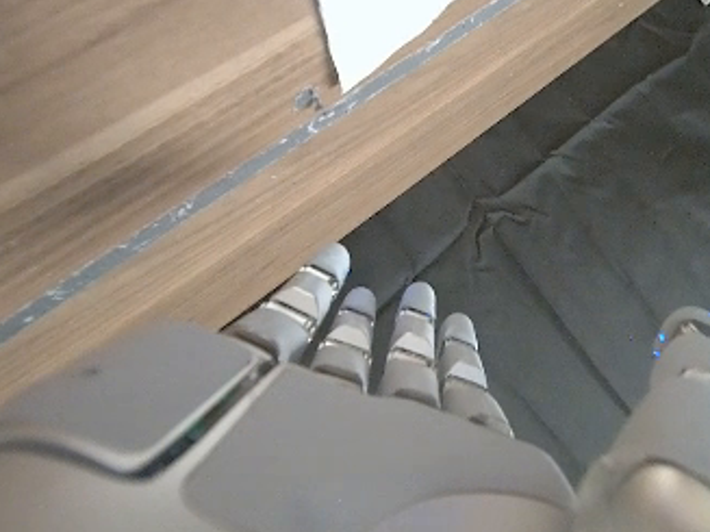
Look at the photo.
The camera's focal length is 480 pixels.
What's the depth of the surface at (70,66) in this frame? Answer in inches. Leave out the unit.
6.2
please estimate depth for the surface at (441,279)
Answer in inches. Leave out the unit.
21.3
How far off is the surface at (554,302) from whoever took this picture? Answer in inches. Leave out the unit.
21.2
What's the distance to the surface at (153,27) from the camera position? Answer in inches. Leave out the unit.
6.5
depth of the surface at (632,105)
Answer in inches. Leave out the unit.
23.0
